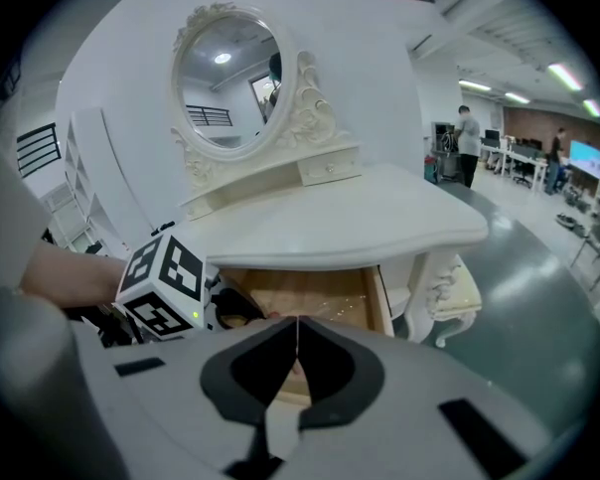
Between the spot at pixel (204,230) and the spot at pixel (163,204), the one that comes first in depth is the spot at pixel (204,230).
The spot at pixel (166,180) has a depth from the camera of 627 mm.
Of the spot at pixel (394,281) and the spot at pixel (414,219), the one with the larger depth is the spot at pixel (394,281).
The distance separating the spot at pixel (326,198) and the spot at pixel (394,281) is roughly 210 mm.
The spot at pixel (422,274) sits 192 mm from the camera.
